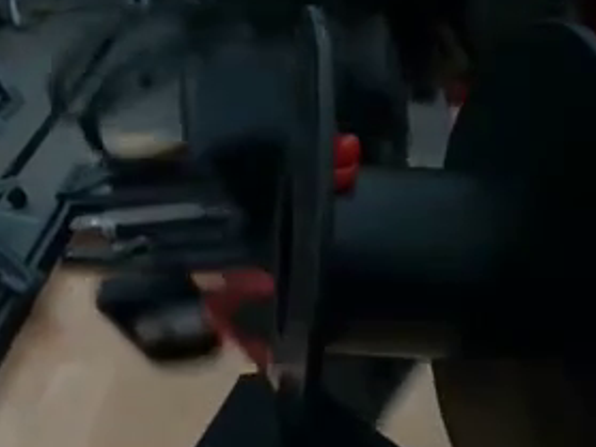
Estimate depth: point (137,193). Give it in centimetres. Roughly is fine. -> ~59 centimetres
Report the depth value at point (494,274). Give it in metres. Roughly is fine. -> ~0.15 metres
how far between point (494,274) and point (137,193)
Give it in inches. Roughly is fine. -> ~19 inches
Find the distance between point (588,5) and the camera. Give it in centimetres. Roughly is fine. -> ~190 centimetres
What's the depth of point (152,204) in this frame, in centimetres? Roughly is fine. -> ~58 centimetres
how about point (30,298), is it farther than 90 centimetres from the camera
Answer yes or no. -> No
